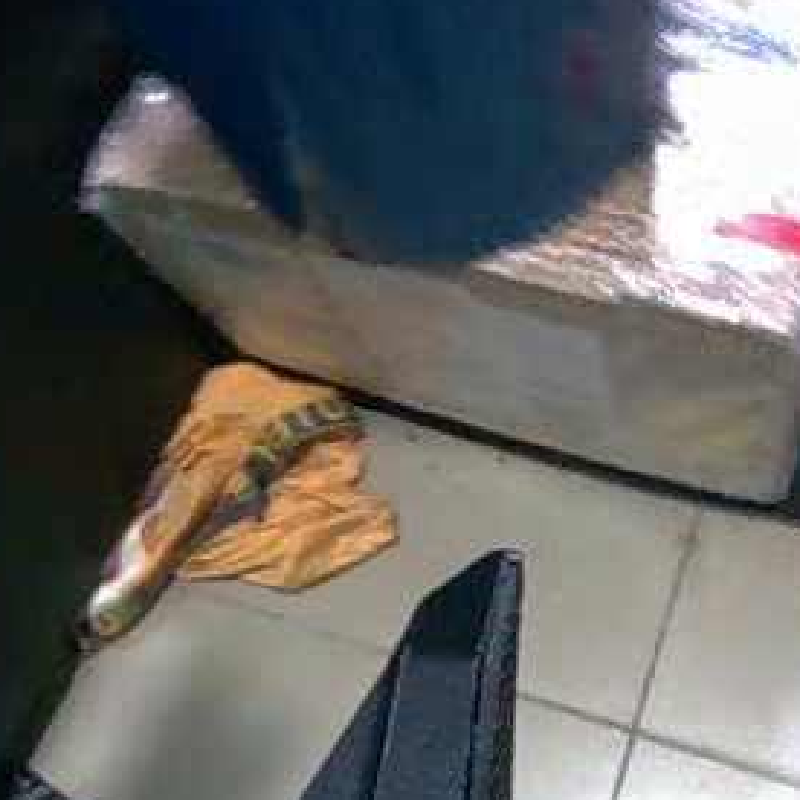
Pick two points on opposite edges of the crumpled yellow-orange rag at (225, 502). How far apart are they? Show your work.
Actual size ≈ 13.6 cm
Edges: (196, 389), (245, 580)
Apparent size = √((245 − 196)² + (580 − 389)²) = 197 px
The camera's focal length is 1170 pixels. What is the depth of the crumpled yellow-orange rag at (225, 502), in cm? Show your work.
Distance = focal length × actual size / apparent size = 1170 × 13.6 / 197 = 80.8 cm
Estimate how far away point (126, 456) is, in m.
0.756
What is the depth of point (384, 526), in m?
0.790
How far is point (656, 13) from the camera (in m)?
0.501
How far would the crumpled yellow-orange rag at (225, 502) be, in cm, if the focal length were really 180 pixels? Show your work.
Distance = focal length × actual size / apparent size = 180 × 13.6 / 197 = 12.4 cm
